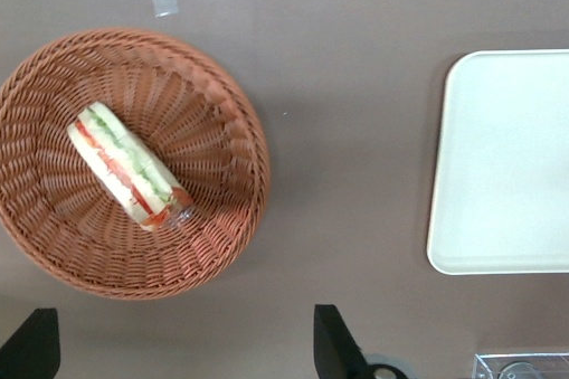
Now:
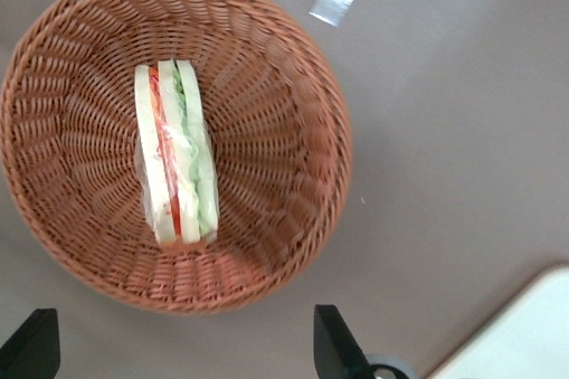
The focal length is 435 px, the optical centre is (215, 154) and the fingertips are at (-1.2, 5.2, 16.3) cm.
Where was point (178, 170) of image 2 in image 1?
[127, 172]
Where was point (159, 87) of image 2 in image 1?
[87, 131]
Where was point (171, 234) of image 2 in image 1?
[145, 214]
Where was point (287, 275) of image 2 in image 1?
[260, 198]
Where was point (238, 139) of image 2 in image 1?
[167, 130]
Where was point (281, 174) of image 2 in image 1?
[214, 134]
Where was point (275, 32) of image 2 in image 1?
[132, 44]
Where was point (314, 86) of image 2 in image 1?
[182, 60]
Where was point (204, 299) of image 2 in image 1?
[220, 254]
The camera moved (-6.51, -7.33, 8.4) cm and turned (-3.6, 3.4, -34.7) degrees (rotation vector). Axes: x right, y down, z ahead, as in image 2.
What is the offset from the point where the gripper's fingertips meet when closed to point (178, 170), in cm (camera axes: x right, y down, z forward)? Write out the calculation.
Match in image 1: (127, 172)
Lens distortion: small
With the camera's turn undone = (127, 172) rotated by (3.6, -3.4, 34.7) degrees = (115, 84)
Disparity in y = 84 − 170 = -86 px
Pixels from centre = 84 − 154 = -70 px
Depth = (focal length × move down − pixels from centre × move ahead) ÷ disparity = (435 × (-7.33) − (-70) × 8.4) ÷ (-86) = (-3188.55 − (-588)) ÷ (-86) = -2600.55 ÷ (-86) = 30.2 cm
Right of the camera = (x − centre x) × depth ÷ focal length = (178 − 215) × 30.2 ÷ 435 = -2.6 cm
Down from the camera = (y − centre y) × depth ÷ focal length = (170 − 154) × 30.2 ÷ 435 = 1.1 cm
Offset = (right, down, depth) − fingertips = (-2.6, 1.1, 30.2) − (-1.2, 5.2, 16.3) = (-1.4, -4.1, 13.9) cm
Is that point where the fingertips would close? no
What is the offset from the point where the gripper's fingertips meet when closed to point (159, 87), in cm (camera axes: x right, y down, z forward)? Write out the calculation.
Match in image 1: (87, 131)
Lens distortion: small
With the camera's turn undone = (87, 131) rotated by (3.6, -3.4, 34.7) degrees = (104, 26)
Disparity in y = 26 − 87 = -61 px
Pixels from centre = 26 − 154 = -128 px
Depth = (focal length × move down − pixels from centre × move ahead) ÷ disparity = (435 × (-7.33) − (-128) × 8.4) ÷ (-61) = (-3188.55 − (-1075.2)) ÷ (-61) = -2113.35 ÷ (-61) = 34.6 cm
Right of the camera = (x − centre x) × depth ÷ focal length = (159 − 215) × 34.6 ÷ 435 = -4.5 cm
Down from the camera = (y − centre y) × depth ÷ focal length = (87 − 154) × 34.6 ÷ 435 = -5.3 cm
Offset = (right, down, depth) − fingertips = (-4.5, -5.3, 34.6) − (-1.2, 5.2, 16.3) = (-3.3, -10.5, 18.3) cm
Is that point where the fingertips would close? no
